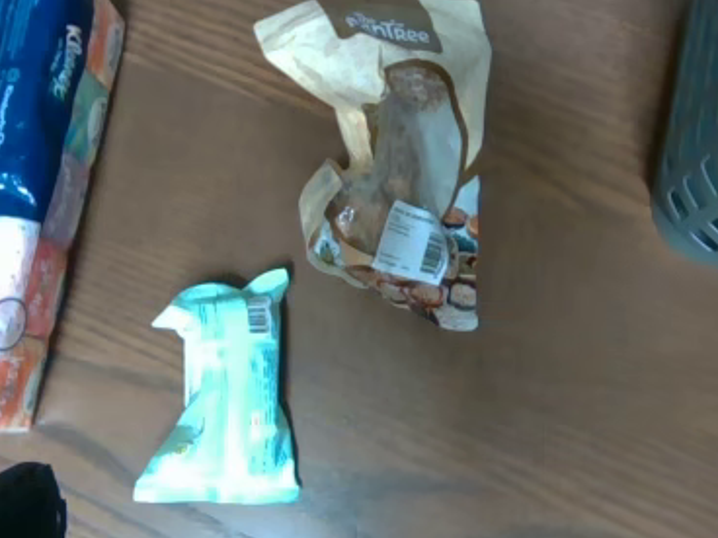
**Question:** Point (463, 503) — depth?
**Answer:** The camera is 36.0 cm from point (463, 503).

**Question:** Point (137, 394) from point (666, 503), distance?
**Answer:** They're about 31.4 cm apart.

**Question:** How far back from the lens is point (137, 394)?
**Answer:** Around 37.0 cm.

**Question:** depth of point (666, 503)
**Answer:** About 36.1 cm.

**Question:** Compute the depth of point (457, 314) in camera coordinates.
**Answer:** Close to 37.3 cm.

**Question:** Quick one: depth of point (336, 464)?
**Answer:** 36.3 cm or so.

